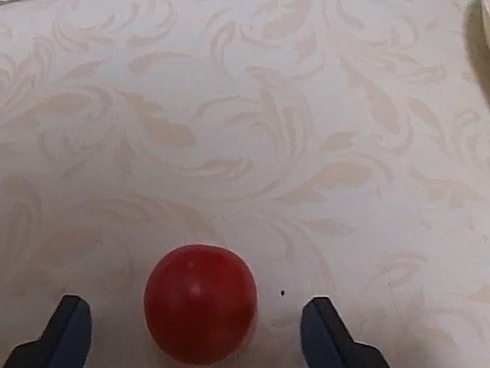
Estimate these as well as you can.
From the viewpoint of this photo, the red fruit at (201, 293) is 107 millimeters away.
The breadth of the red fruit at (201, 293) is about 30 millimeters.
